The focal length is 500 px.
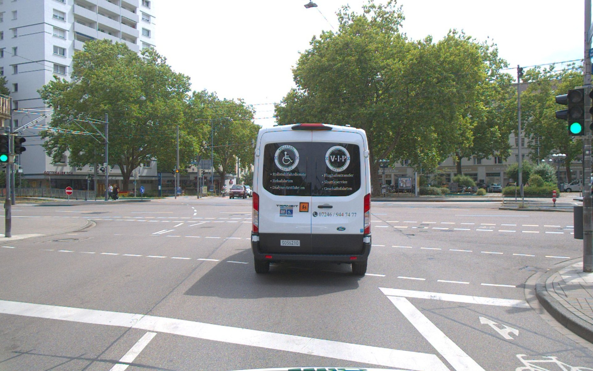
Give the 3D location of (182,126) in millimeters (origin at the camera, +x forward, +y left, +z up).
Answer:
(76186, 18112, 8078)

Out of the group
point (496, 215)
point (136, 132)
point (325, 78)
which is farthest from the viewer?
point (136, 132)

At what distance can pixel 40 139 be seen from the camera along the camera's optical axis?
77.6 metres

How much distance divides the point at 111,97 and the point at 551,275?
64811 mm

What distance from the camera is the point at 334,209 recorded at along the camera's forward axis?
7666mm

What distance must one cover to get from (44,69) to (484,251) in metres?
80.9

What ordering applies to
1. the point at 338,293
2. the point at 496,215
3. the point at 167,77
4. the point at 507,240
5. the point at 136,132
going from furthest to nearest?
the point at 167,77 > the point at 136,132 > the point at 496,215 > the point at 507,240 > the point at 338,293

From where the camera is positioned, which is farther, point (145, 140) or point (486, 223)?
point (145, 140)

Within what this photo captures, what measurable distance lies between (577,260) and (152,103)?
67275 millimetres

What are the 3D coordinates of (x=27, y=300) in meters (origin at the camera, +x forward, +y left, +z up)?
(6.99, 3.84, -1.57)

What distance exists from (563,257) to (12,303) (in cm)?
1043

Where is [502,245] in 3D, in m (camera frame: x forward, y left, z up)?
(12.56, -5.07, -1.52)

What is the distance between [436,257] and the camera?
35.3ft

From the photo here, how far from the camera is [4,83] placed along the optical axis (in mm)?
77237

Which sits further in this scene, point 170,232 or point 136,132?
point 136,132

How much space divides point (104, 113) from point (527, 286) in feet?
208

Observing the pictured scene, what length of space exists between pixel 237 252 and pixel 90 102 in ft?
220

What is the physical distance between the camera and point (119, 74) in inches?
2593

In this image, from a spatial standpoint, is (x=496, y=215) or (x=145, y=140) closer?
(x=496, y=215)

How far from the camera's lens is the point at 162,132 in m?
68.9

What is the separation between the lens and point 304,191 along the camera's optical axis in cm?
752

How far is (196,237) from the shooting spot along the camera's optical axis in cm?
1478

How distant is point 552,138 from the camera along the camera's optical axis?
222ft
